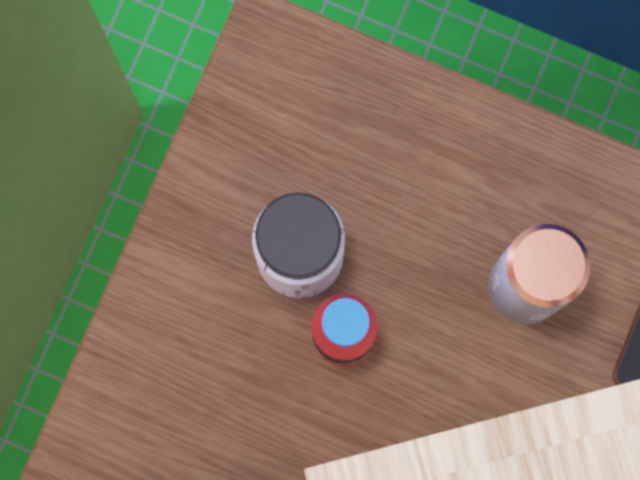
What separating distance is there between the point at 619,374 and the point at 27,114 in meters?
0.616

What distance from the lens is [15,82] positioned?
151.0 centimetres

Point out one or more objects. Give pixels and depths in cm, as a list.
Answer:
- jar [299, 244]: 115.7 cm

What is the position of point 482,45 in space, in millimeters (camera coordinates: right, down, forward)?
(195, -234, 2169)

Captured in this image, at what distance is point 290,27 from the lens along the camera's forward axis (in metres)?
1.291

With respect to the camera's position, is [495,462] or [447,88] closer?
[495,462]

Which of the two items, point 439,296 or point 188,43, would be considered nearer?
point 439,296

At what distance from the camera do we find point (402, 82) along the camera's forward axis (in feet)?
4.218

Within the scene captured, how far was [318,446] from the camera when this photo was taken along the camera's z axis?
1.252 metres

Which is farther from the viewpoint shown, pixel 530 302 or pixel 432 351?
pixel 432 351

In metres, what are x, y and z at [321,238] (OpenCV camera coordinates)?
(0.001, -0.001, 1.158)

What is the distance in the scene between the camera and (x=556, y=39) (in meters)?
2.170

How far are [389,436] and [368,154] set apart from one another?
19.9 centimetres

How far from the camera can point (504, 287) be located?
3.835 ft

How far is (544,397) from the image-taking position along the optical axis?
1.256 m

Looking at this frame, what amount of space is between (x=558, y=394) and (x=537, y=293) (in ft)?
0.488

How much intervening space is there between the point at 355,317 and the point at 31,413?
102.8cm

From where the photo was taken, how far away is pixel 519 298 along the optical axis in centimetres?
114.4
